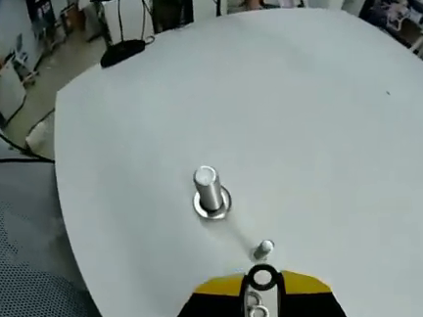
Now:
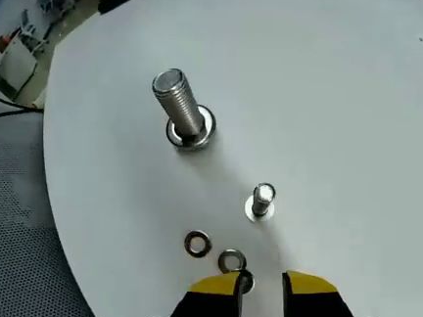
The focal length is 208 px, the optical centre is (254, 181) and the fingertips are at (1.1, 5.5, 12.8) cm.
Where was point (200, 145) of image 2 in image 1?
[220, 218]
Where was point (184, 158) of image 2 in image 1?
[205, 226]
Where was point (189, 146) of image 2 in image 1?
[211, 217]
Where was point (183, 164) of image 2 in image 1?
[206, 231]
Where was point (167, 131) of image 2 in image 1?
[194, 204]
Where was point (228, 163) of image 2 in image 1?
[241, 230]
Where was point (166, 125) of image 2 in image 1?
[191, 200]
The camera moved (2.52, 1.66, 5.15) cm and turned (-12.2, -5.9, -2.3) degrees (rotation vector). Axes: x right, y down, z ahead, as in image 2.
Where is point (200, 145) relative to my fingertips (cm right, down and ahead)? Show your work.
In image 1: (220, 218)
Lens distortion: small
With the camera's turn undone = (220, 218) rotated by (12.2, 5.9, 2.3) degrees = (242, 172)
Parallax in x = 242 - 200 = 42 px
Pixels from centre = 242 - 254 = -12 px
Depth = (focal length × move right - pixels from centre × move ahead) / parallax = (208 × 2.52 - (-12) × 5.15) / 42 = (524.16 - (-61.8)) / 42 = 585.96 / 42 = 14.0 cm
Right of the camera ≈ -3.8 cm
Down from the camera ≈ -2.5 cm
Offset = (right, down, depth) - fingertips = (-3.8, -2.5, 14.0) - (1.1, 5.5, 12.8) = (-4.9, -8.0, 1.2) cm
Would the fingertips close on that exact spot? no
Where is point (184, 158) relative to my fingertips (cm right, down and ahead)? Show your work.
In image 1: (205, 226)
Lens distortion: small
With the camera's turn undone = (205, 226) rotated by (12.2, 5.9, 2.3) degrees = (227, 179)
Parallax in x = 227 - 184 = 43 px
Pixels from centre = 227 - 254 = -27 px
Depth = (focal length × move right - pixels from centre × move ahead) / parallax = (208 × 2.52 - (-27) × 5.15) / 43 = (524.16 - (-139.05)) / 43 = 663.21 / 43 = 15.4 cm
Right of the camera ≈ -5.4 cm
Down from the camera ≈ -1.7 cm
Offset = (right, down, depth) - fingertips = (-5.4, -1.7, 15.4) - (1.1, 5.5, 12.8) = (-6.5, -7.2, 2.6) cm
Would the fingertips close on that exact spot? no
